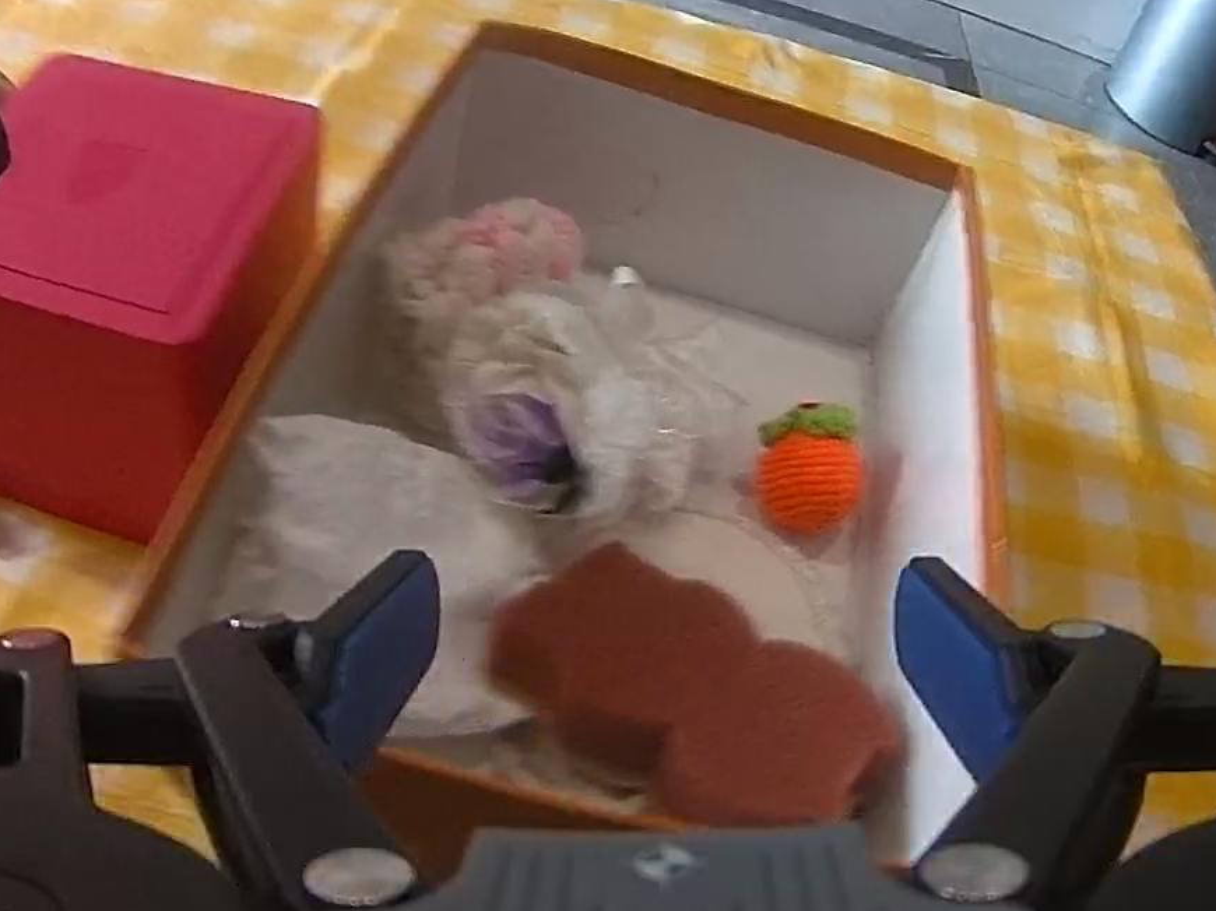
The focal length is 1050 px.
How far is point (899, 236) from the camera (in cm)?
44.8
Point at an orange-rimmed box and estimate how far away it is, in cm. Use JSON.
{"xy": [829, 245], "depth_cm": 45.6}
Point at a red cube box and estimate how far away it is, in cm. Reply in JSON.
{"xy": [92, 308], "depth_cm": 26.0}
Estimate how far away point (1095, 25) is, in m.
1.791
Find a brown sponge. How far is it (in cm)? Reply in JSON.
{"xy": [643, 667], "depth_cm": 29.9}
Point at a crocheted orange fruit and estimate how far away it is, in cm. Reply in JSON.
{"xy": [807, 471], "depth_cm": 39.1}
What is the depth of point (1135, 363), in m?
0.543
